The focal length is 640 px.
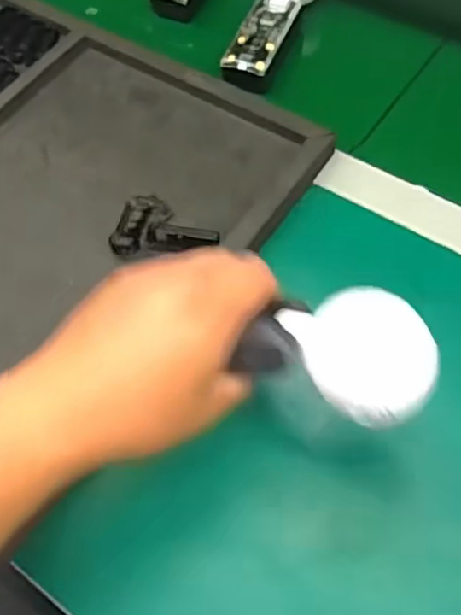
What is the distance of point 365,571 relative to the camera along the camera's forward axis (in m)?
0.380

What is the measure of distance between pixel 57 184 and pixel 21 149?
0.173 feet

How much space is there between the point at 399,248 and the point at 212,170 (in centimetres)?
16.4

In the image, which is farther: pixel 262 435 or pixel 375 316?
pixel 262 435

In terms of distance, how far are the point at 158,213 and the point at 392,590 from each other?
0.306 meters

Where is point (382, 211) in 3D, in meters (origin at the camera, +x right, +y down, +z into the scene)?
(0.122, -0.078, 0.504)

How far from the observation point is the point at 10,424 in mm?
297

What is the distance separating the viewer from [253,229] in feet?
1.555

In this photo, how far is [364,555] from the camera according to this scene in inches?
15.08

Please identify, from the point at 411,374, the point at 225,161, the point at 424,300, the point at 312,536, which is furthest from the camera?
the point at 225,161

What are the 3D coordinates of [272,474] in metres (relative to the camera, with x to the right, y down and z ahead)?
(0.026, 0.102, 0.397)

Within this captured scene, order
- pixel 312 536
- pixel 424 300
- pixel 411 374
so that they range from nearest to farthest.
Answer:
pixel 411 374
pixel 312 536
pixel 424 300

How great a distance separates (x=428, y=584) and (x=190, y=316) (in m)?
0.215

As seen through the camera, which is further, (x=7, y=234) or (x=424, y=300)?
(x=7, y=234)

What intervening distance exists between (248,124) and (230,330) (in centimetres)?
26.6

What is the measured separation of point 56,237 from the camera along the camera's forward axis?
52.0cm

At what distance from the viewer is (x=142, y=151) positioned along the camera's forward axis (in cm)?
54.6

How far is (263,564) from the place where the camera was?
1.264 feet

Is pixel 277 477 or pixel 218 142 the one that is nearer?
pixel 277 477

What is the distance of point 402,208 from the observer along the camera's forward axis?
504mm

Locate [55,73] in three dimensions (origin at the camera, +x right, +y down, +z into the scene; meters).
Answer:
(-0.165, -0.221, 0.591)

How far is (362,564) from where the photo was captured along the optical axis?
381 millimetres

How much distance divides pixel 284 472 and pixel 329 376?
0.338 ft
